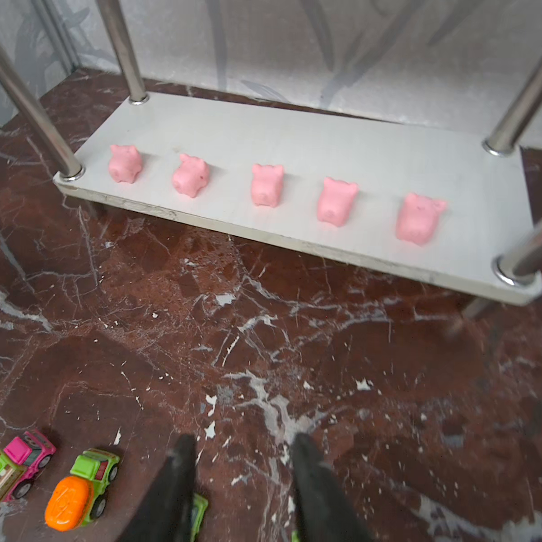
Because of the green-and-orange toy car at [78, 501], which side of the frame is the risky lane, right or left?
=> left
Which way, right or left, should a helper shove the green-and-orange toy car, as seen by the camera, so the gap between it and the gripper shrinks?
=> right
